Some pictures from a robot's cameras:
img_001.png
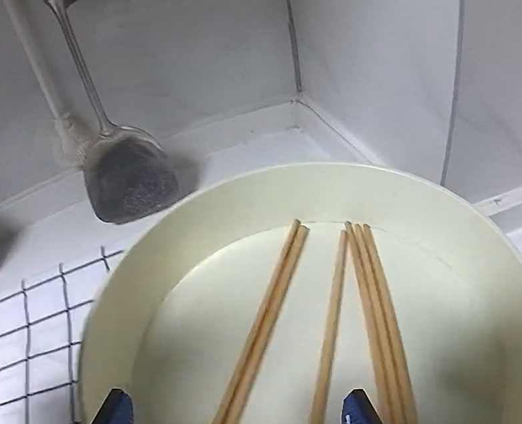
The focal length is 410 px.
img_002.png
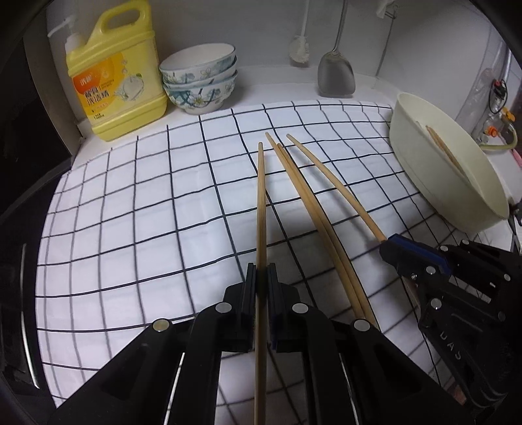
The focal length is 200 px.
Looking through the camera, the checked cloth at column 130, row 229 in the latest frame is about 0.172 m away.
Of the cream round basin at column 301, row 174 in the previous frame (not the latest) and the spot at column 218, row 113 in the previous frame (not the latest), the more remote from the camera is the spot at column 218, row 113 in the previous frame (not the latest).
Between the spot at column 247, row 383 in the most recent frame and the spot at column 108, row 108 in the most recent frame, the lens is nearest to the spot at column 247, row 383 in the most recent frame.
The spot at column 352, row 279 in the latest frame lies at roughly 0.157 m from the camera.
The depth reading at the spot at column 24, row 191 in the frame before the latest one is 0.453 m.
